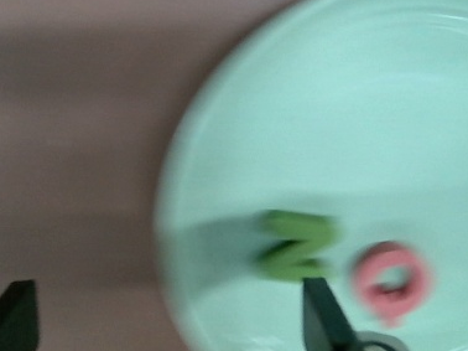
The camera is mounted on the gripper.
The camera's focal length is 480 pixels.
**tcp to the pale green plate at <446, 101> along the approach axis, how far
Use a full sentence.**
The fingertips would draw even with the pale green plate at <446, 101> after a forward move of 3.5 centimetres.

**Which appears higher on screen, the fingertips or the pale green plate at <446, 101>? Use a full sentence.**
In the camera image, the pale green plate at <446, 101> appears higher than the fingertips.

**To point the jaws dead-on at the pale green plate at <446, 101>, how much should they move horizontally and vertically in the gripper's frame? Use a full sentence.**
The in-plane displacement from the gripper axis to the pale green plate at <446, 101> amounts to 11.0 centimetres to the right and 6.2 centimetres up.

